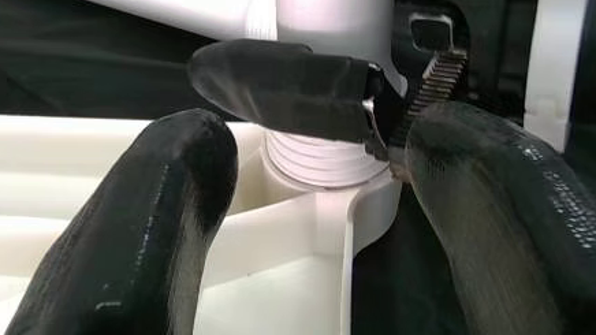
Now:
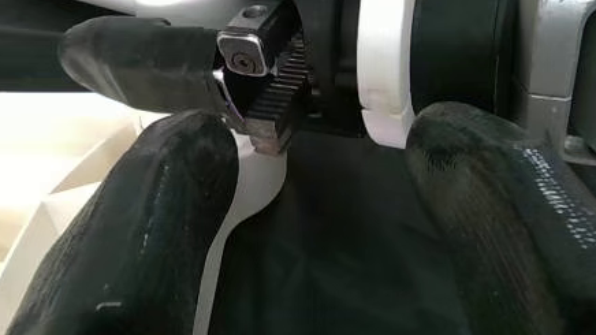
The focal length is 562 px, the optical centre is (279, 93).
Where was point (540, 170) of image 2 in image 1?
on the gripper
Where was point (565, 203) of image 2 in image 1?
on the gripper
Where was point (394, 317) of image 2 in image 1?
out of view
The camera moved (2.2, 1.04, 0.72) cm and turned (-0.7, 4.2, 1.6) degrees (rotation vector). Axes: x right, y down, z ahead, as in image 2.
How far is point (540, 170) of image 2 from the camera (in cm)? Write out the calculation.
In image 1: it moves with the camera, so can't triangulate
Depth ≈ 7.0 cm
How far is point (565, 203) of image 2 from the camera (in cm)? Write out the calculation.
In image 1: it moves with the camera, so can't triangulate
Depth ≈ 6.5 cm
